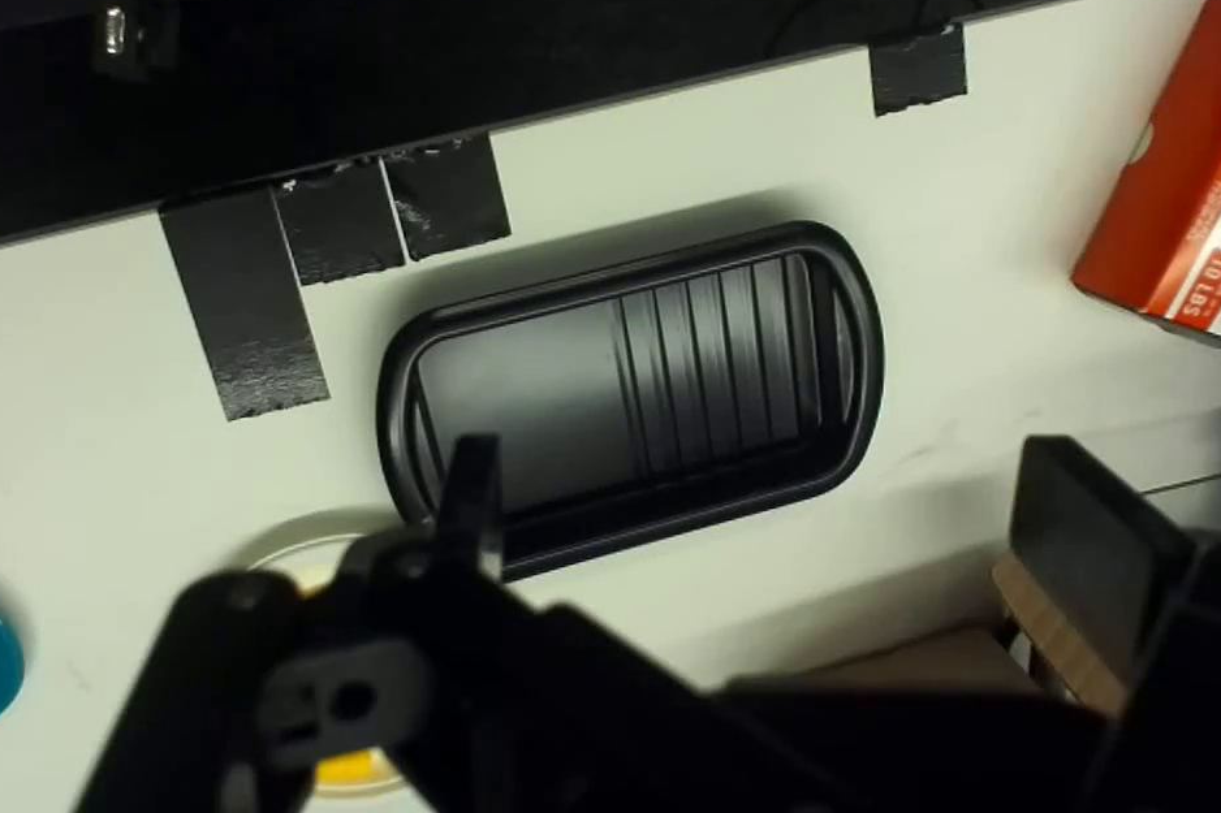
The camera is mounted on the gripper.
depth of the black ribbed pan
1. 41.2 inches 2. 8.8 inches 3. 19.1 inches
Answer:
3
I'd like the real length of the black ribbed pan, please.
1. 19.9 inches 2. 10.1 inches
Answer:
2
